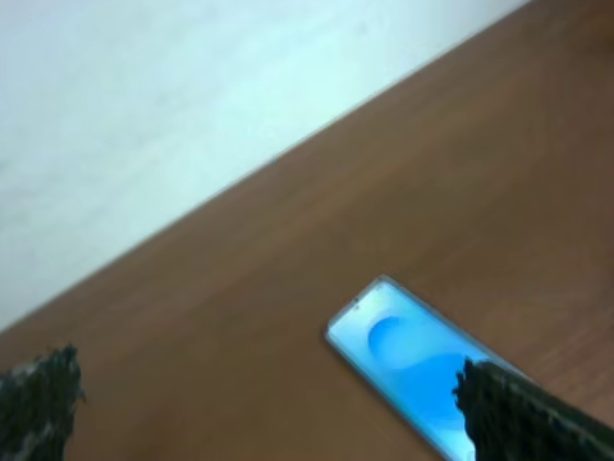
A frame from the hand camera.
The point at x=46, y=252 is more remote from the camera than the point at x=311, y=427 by 15.0 centimetres.
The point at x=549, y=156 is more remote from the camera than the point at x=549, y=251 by 6.7 centimetres.
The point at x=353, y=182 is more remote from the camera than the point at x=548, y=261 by 12.8 centimetres.
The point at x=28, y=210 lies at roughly 42.8 centimetres from the camera.
